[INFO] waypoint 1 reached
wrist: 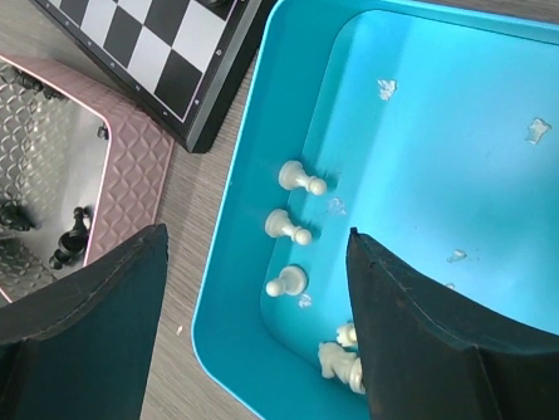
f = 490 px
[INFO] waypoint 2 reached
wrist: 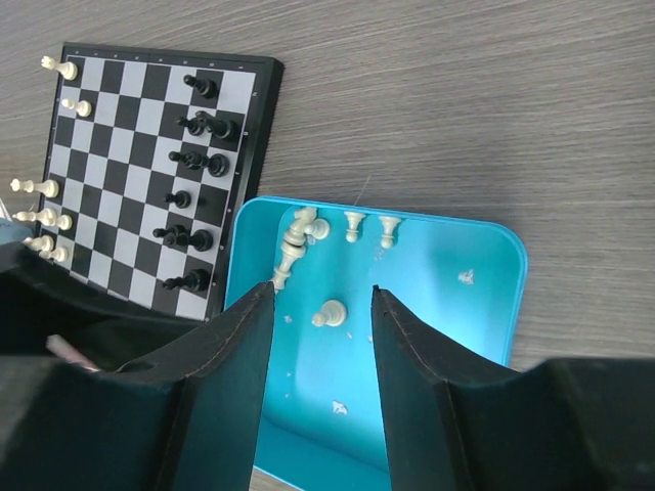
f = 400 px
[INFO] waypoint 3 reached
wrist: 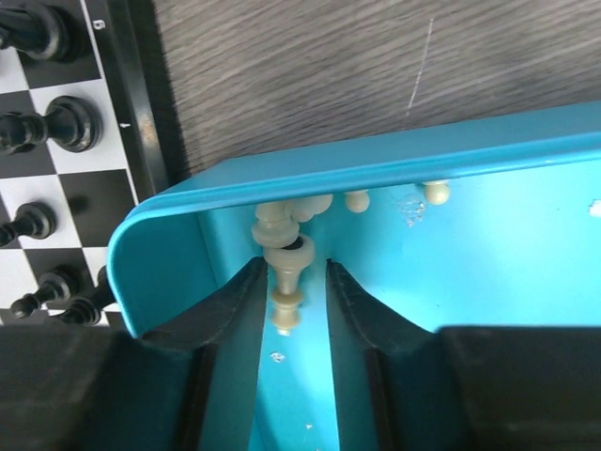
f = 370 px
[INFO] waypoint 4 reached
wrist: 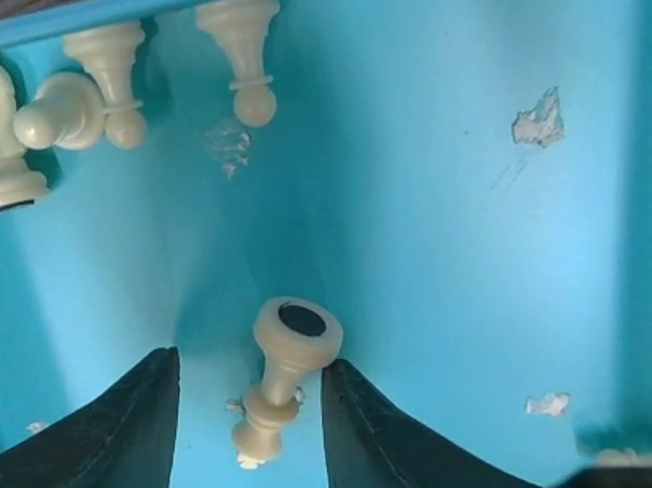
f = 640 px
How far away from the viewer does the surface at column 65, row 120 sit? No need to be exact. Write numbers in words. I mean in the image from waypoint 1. thirty-eight centimetres
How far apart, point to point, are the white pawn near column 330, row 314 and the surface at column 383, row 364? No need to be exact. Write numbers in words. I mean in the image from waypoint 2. eighteen centimetres
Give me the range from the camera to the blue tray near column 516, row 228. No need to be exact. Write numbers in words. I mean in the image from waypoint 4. fourteen centimetres
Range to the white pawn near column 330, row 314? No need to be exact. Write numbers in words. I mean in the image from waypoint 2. thirty centimetres
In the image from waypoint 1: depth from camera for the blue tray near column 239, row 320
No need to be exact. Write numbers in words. twenty-seven centimetres
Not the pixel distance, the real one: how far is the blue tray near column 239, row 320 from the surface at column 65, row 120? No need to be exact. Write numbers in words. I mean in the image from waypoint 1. twenty-three centimetres
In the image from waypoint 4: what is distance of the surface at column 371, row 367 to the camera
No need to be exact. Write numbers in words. fifteen centimetres
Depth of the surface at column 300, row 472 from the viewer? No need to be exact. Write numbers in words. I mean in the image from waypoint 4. sixteen centimetres
